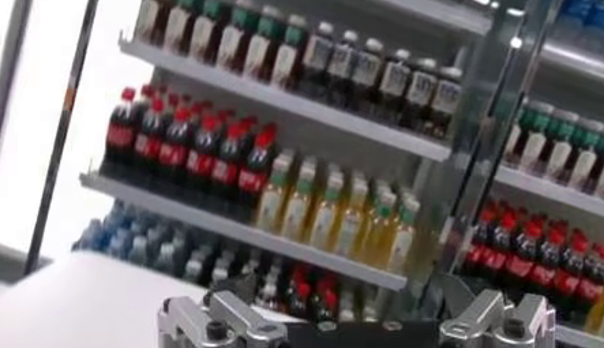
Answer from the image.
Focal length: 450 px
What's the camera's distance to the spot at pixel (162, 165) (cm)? That's 117.3 cm.
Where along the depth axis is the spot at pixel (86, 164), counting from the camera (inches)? The spot at pixel (86, 164) sits about 47.1 in away.
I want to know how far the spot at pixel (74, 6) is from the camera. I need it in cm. The spot at pixel (74, 6) sits about 176.1 cm away.
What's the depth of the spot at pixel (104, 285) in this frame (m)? Depth: 0.584 m.
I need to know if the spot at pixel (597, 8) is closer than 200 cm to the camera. Yes
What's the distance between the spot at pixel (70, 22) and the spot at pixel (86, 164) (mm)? Somewhere around 869 mm.
